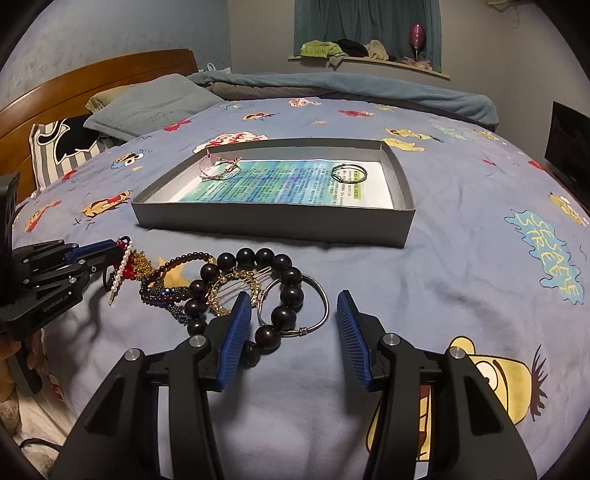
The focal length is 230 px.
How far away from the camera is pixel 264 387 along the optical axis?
0.10 metres

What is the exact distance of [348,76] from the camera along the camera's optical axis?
0.93 m

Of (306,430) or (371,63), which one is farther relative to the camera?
(371,63)

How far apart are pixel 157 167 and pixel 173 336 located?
385mm

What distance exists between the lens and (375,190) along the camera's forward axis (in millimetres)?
242

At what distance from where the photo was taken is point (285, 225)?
181mm

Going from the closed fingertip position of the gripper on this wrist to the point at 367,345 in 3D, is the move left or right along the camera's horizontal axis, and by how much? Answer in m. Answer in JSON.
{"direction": "right", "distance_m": 0.026}

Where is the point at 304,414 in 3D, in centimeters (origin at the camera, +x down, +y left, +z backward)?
(8.8, -0.6, -9.2)

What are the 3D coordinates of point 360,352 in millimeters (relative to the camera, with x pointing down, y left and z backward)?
(40, -25, -72)

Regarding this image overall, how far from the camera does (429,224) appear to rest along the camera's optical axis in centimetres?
18.9

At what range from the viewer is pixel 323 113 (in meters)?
0.66

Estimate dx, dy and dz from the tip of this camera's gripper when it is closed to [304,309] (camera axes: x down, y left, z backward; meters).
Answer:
(0.005, -0.006, -0.006)

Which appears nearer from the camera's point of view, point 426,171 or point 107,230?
point 107,230

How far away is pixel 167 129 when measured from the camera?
24.83 inches

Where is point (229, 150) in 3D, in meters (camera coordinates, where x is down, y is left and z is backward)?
(-0.152, 0.104, -0.347)

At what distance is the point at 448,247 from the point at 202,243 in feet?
0.72

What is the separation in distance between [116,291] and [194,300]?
3.90 inches

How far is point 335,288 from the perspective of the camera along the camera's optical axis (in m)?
0.14

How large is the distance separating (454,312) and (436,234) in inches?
3.32

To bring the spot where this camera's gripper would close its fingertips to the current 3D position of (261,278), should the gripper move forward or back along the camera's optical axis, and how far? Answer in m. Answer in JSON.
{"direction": "forward", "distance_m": 0.030}

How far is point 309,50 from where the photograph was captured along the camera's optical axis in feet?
5.26

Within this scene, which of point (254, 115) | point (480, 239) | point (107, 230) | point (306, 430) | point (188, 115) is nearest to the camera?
point (306, 430)

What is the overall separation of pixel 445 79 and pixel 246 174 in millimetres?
2397

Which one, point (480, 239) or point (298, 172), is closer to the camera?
point (480, 239)

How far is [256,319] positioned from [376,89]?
1.20 metres

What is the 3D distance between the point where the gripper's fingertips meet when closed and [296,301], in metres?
0.003

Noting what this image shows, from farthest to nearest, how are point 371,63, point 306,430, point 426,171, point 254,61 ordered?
point 254,61, point 371,63, point 426,171, point 306,430
